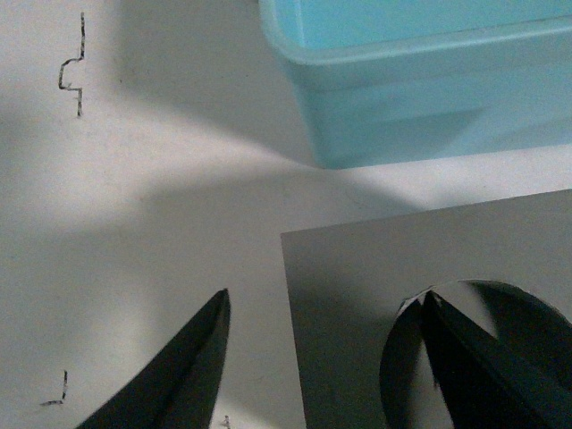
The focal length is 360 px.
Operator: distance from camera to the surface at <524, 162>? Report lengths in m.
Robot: About 0.175 m.
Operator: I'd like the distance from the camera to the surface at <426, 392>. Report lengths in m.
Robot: About 0.096 m.
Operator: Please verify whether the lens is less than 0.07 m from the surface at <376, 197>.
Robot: Nope.
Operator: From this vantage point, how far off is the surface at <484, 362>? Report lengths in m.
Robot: About 0.073 m.
